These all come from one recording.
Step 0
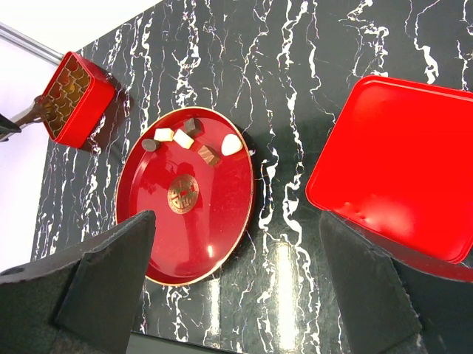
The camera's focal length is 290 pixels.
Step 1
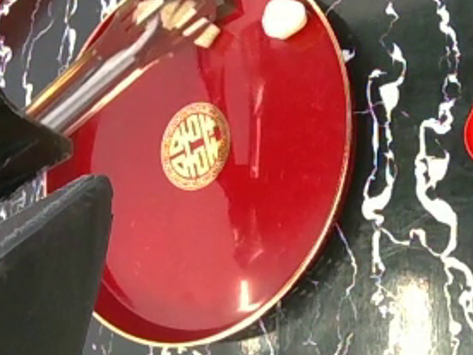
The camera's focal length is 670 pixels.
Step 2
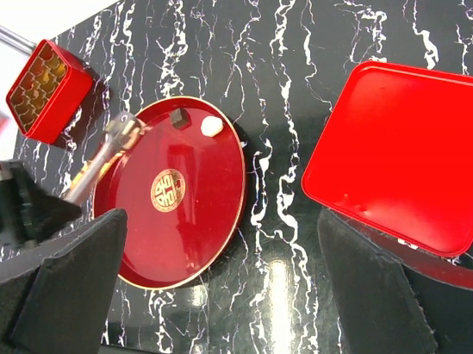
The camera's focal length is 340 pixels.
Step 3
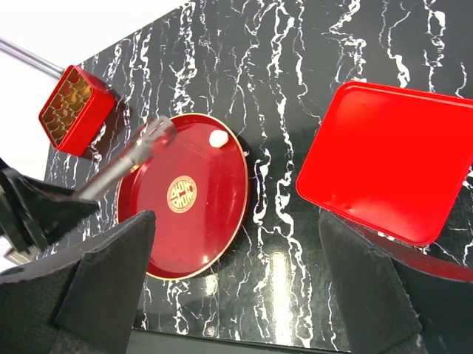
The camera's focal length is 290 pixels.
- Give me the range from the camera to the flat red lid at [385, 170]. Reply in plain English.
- About 376mm.
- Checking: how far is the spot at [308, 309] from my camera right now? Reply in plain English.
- That's 386mm.
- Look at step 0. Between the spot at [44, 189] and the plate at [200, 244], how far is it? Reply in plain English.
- About 552mm apart.
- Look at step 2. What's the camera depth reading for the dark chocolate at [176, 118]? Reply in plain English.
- Depth: 542mm.
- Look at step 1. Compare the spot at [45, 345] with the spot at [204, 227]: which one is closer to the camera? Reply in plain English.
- The spot at [45, 345] is closer to the camera.
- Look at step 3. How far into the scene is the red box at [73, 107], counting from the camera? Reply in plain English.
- Roughly 760mm.
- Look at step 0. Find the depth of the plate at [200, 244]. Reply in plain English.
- 466mm from the camera.
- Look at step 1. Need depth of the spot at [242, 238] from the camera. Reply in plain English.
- Roughly 502mm.
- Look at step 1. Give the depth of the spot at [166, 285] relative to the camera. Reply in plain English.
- 538mm or so.
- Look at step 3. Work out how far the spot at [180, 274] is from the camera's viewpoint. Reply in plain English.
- The spot at [180, 274] sits about 494mm away.
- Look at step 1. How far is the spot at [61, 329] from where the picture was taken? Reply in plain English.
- Estimated at 127mm.
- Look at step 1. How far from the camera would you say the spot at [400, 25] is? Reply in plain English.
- Depth: 452mm.
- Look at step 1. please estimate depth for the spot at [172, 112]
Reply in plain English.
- Around 564mm.
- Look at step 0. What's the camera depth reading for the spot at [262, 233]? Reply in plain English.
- 419mm or so.
